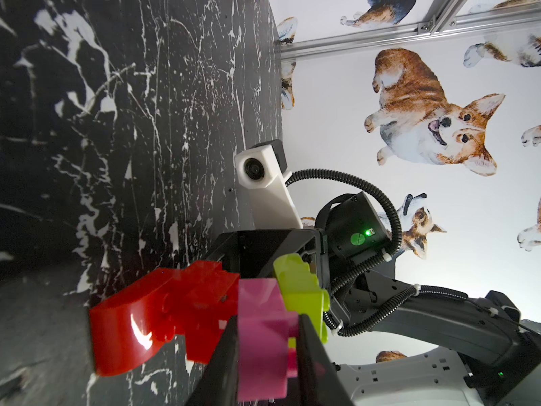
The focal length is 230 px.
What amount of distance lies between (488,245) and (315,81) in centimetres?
67.3

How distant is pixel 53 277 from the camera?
0.292 ft

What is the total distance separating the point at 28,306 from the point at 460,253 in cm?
86.1

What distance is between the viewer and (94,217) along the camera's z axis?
4.16 inches

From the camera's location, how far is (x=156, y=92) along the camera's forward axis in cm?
14.5

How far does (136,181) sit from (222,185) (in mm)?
121

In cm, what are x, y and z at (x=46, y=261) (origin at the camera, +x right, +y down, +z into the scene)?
(-8.6, 2.1, 8.7)

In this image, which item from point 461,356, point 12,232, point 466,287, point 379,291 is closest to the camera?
point 12,232

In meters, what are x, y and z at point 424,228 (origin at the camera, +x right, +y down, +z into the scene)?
(0.452, 0.070, 0.675)

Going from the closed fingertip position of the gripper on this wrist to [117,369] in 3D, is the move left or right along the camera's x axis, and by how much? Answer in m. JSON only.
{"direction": "left", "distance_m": 0.070}

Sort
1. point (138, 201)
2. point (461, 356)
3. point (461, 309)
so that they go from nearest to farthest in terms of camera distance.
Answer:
point (138, 201), point (461, 309), point (461, 356)

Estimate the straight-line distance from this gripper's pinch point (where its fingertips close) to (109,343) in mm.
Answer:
75

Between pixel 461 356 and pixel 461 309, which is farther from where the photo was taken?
pixel 461 356

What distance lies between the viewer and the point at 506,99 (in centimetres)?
62.8

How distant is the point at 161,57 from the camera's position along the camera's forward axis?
149mm

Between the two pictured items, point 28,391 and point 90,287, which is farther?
point 90,287

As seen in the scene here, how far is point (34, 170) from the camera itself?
8.2 cm

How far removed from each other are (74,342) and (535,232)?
3.140 ft

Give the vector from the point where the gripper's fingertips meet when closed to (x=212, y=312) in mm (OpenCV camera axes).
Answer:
(-27, 1, 15)

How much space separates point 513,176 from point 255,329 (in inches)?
34.48

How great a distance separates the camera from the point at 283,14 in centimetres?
58.3

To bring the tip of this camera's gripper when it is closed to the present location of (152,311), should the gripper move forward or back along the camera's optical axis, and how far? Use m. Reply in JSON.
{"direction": "forward", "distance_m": 0.018}

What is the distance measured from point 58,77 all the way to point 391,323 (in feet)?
1.153

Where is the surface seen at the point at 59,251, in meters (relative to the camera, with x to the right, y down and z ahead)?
(-0.085, 0.018, 0.091)

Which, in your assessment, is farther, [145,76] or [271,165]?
[271,165]

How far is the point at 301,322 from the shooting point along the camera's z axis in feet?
0.274

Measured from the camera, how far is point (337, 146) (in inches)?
28.16
